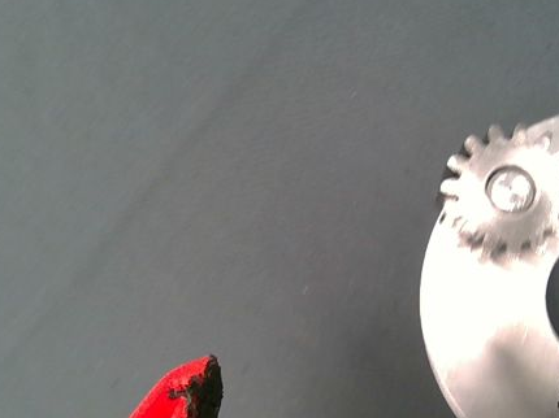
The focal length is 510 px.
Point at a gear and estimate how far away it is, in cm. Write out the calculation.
Position in the image: (508, 200)
Edge pixels: (510, 138), (510, 255)
Size in the image = 255 - 138 = 117 px
Physical size ≈ 4.0 cm
Distance from the camera = focal length * physical size / size in the image = 510 * 4.0 / 117 = 17.4 cm
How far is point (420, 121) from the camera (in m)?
0.187
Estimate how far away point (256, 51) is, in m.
0.196
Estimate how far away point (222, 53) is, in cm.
19.7
